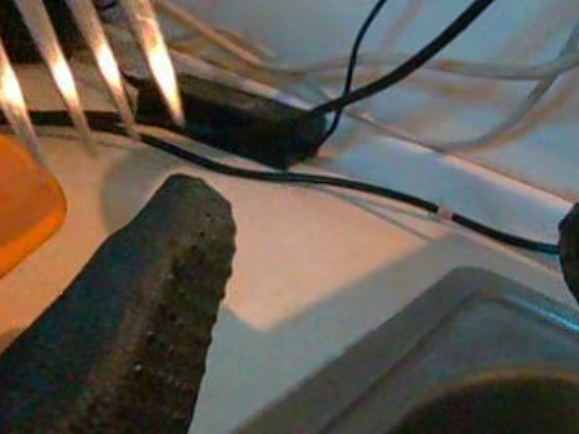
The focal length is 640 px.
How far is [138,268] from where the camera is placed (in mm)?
75

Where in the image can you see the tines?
(38, 16)

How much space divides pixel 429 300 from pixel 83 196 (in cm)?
19.3

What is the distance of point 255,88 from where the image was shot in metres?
0.48

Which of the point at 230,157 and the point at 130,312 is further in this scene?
the point at 230,157

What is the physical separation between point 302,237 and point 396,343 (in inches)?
3.92

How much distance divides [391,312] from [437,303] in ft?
0.09

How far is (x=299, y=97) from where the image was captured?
1.520 feet

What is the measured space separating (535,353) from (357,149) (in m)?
0.20

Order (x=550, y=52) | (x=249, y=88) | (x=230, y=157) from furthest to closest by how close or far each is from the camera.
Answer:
(x=249, y=88) → (x=230, y=157) → (x=550, y=52)

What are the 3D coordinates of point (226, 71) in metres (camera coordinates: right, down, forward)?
(-0.051, -0.117, 0.502)

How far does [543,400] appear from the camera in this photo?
27.1 cm

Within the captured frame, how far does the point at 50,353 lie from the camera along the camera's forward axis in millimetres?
66

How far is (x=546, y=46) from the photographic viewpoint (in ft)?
1.15

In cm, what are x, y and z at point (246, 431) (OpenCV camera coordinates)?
(-1.3, 7.0, 21.3)

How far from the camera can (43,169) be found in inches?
7.75

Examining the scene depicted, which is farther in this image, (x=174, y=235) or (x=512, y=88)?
(x=512, y=88)

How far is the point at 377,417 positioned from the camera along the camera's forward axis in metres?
0.23
